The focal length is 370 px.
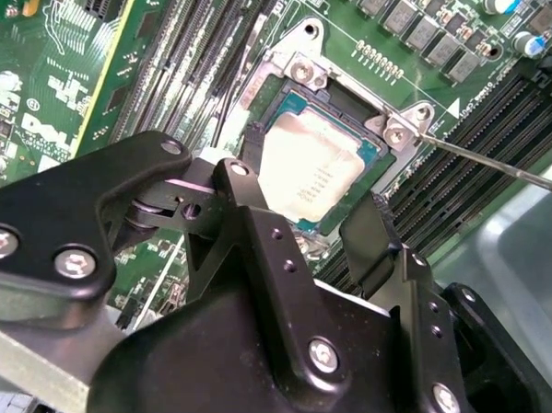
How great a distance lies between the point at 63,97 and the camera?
15.3 centimetres

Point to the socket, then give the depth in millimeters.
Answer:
(307,74), 137 millimeters

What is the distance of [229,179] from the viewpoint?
103 millimetres

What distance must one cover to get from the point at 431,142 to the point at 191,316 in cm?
11.5

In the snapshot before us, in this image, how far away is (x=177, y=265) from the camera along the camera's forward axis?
0.201m

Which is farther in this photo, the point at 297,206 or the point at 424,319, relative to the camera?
the point at 297,206

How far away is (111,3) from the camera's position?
0.412 feet

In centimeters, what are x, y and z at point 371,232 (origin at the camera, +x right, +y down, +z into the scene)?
(3.5, 0.9, 13.3)

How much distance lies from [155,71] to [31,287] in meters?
0.109

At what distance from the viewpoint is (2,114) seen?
0.159 m

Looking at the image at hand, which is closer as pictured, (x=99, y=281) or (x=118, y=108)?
(x=99, y=281)

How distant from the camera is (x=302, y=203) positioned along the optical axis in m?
0.166

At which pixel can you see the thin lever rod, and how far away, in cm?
[503, 166], 10.7 cm

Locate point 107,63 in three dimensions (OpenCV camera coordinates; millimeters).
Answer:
(-52, -44, 112)

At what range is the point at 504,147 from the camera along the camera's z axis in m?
0.151

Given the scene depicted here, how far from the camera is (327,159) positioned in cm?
15.3

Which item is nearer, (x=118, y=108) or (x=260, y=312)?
(x=260, y=312)

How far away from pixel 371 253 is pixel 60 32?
14.3 centimetres

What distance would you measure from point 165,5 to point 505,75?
0.130 meters
